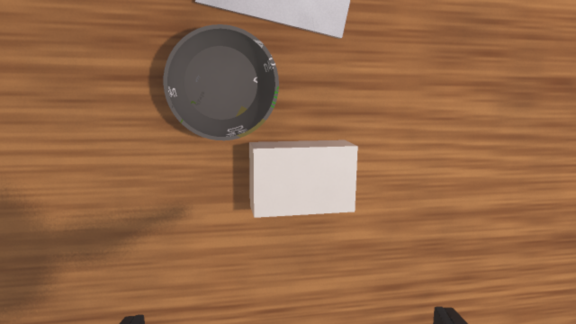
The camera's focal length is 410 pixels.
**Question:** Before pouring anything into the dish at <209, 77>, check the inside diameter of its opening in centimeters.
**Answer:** 5.4cm

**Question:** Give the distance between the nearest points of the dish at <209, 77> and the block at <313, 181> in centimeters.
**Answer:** 0.7cm

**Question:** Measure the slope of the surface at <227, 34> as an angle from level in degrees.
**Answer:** 69 deg

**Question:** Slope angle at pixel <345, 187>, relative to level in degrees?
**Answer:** 0 deg

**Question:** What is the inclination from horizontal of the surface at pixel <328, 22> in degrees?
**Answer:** 0 deg

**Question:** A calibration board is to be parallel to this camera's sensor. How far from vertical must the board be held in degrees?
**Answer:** 74 deg

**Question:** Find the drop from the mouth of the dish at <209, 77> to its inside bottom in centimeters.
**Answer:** 1.7cm

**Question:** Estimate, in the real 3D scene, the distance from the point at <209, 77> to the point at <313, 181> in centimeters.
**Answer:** 7.9cm

